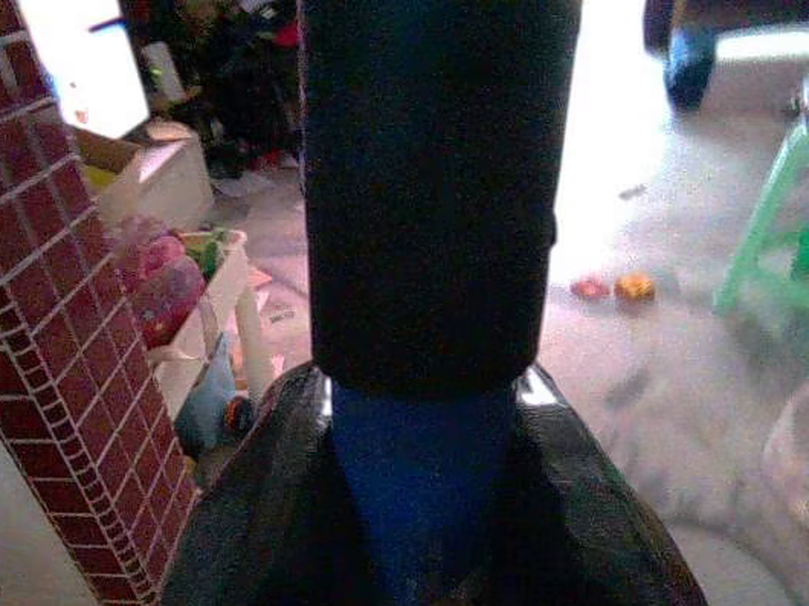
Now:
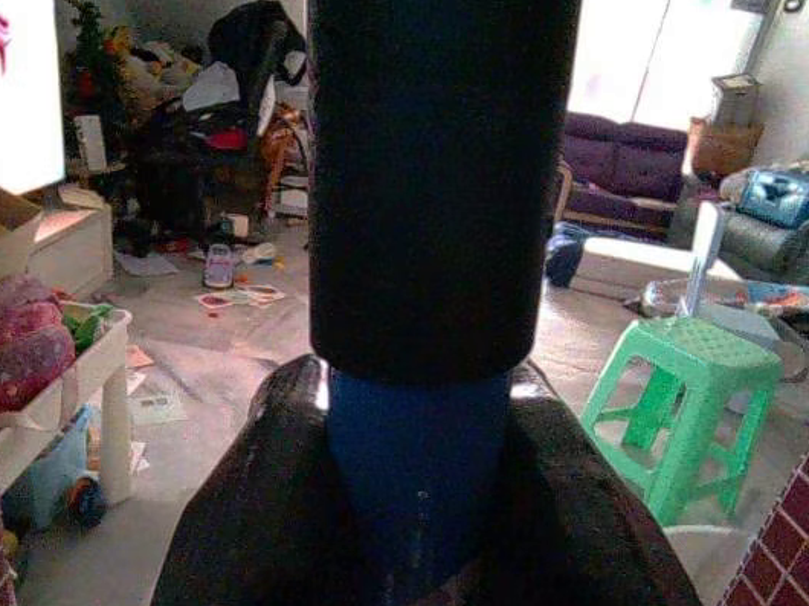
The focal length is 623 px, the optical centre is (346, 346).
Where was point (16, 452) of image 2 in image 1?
[175, 382]
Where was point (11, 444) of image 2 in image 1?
[170, 376]
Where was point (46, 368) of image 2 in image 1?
[183, 300]
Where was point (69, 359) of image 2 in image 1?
[200, 288]
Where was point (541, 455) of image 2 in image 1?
on the gripper
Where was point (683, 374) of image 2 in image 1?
out of view
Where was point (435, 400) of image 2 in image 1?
on the gripper
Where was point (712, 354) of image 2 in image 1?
out of view
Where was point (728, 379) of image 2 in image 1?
out of view
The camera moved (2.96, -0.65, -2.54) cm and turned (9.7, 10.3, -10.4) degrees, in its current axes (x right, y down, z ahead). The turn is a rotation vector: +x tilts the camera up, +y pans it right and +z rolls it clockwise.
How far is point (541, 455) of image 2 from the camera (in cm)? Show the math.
Match in image 1: it moves with the camera, so can't triangulate
Estimated depth ≈ 6.7 cm
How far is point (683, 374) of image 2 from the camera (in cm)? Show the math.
Match in image 1: out of view, so can't triangulate
Estimated depth ≈ 133.7 cm
